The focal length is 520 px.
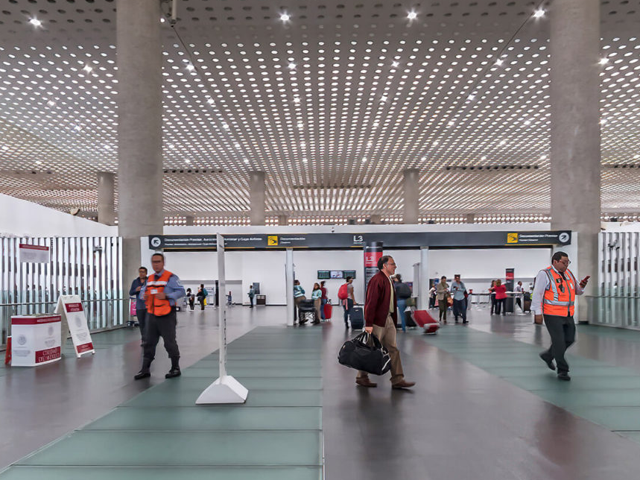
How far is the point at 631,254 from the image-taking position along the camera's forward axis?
1434cm

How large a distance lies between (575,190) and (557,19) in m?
5.03

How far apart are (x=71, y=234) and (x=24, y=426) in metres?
19.3

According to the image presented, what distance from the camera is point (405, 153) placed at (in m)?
33.8

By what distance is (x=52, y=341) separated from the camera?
887cm

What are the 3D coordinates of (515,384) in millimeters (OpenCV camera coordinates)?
(2529, 1859, 6553)

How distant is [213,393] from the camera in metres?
5.63

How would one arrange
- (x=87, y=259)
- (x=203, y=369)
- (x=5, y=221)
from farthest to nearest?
(x=5, y=221) → (x=87, y=259) → (x=203, y=369)

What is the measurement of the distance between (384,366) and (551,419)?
1896 millimetres

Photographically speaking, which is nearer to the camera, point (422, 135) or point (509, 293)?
point (509, 293)

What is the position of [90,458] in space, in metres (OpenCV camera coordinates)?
(-1.73, 1.65, 3.93)

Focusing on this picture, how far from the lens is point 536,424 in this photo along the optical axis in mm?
4667

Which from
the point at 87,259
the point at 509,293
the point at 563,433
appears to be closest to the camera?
the point at 563,433

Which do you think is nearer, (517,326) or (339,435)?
(339,435)

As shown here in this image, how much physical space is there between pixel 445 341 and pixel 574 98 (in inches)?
324

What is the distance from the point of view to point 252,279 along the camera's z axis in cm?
3453

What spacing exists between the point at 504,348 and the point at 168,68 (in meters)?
17.3

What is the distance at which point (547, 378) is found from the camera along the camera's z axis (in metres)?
6.90

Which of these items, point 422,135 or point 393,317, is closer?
point 393,317

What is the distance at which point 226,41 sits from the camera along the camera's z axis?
19.1m

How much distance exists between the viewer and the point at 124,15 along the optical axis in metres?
14.7

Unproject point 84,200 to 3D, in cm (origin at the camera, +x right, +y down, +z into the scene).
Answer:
(-2309, -391, 5135)

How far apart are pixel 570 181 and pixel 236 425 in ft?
43.2
